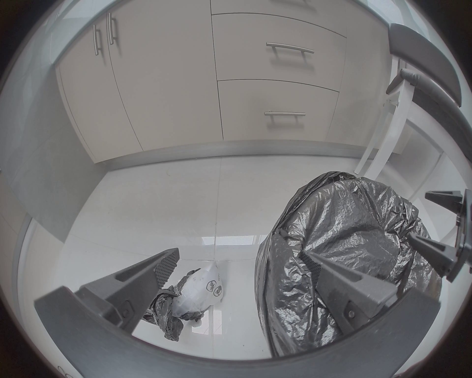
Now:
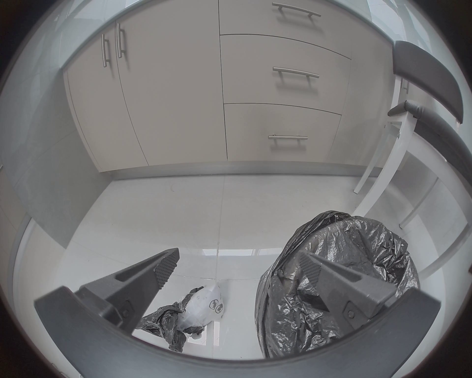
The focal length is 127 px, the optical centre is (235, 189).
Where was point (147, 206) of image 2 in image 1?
[143, 191]
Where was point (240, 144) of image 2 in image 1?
[235, 122]
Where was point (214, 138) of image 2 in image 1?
[209, 117]
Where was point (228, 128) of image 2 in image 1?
[222, 106]
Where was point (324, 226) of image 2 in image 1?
[330, 184]
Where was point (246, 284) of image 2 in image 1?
[247, 264]
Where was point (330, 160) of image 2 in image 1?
[329, 139]
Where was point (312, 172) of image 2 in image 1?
[311, 152]
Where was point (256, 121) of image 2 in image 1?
[251, 98]
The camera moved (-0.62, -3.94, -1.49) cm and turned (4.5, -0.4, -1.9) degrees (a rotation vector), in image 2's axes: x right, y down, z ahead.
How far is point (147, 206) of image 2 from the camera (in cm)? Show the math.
In image 1: (143, 191)
Lens distortion: too large to triangulate
Depth by eye ≈ 48.8 cm
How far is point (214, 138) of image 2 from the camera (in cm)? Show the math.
In image 1: (209, 117)
Lens distortion: too large to triangulate
Depth by eye ≈ 45.1 cm
